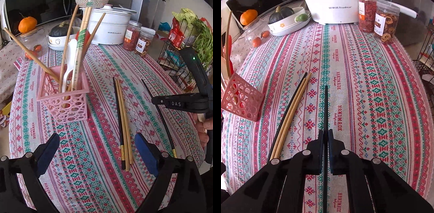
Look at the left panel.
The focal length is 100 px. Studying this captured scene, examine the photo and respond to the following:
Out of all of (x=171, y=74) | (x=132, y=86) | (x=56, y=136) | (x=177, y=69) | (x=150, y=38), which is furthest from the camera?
(x=171, y=74)

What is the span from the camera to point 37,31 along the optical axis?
246 millimetres

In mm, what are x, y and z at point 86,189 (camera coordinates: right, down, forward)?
(-35, 159, 140)

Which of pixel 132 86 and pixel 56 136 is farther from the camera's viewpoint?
pixel 132 86

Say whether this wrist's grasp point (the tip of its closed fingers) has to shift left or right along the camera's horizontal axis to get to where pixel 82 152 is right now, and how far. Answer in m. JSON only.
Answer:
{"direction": "left", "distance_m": 0.034}

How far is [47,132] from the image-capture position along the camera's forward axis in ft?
0.617

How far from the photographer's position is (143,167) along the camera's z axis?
176 millimetres

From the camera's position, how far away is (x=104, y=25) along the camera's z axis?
0.309 meters

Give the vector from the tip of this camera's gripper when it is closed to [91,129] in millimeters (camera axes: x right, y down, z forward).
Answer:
(-20, 12, 80)

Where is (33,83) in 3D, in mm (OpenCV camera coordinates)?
(-221, -72, 246)

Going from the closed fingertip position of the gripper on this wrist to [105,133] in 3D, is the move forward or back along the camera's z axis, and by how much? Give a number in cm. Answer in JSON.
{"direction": "forward", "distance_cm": 7.8}

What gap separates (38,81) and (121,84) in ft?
0.831

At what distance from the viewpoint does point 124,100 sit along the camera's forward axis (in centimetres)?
25.9

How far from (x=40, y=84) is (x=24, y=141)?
147 millimetres

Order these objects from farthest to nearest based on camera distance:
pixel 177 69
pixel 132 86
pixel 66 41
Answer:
1. pixel 177 69
2. pixel 132 86
3. pixel 66 41

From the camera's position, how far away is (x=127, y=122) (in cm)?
22.4

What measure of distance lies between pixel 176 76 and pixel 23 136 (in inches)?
27.73

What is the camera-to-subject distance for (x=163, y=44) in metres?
1.665

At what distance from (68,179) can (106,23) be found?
0.498 meters

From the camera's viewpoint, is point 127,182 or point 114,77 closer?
point 127,182

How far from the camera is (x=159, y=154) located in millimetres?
71

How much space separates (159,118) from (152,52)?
134.3 cm

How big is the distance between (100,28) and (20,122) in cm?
43.2

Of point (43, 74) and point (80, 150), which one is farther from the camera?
point (80, 150)

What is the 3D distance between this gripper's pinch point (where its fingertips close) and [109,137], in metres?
0.083

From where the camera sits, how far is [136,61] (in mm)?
376

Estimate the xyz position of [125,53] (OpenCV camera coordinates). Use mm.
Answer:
(85, -231, 394)
